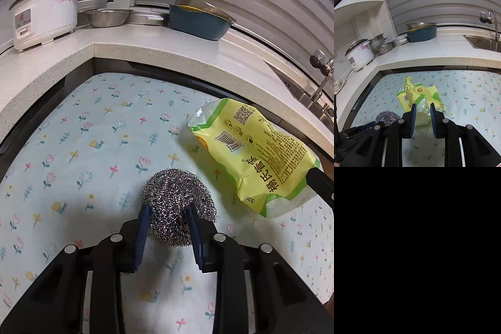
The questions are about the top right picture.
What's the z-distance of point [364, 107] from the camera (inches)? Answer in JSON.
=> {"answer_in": 12.6}
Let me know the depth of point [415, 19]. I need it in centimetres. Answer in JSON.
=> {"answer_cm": 66.7}
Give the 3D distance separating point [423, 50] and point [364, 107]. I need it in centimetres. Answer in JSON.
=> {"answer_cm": 43.0}
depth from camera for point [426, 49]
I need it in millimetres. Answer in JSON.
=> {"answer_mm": 402}
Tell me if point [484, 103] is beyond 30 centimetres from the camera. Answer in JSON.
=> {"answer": false}
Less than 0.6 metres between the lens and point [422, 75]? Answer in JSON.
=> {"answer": true}
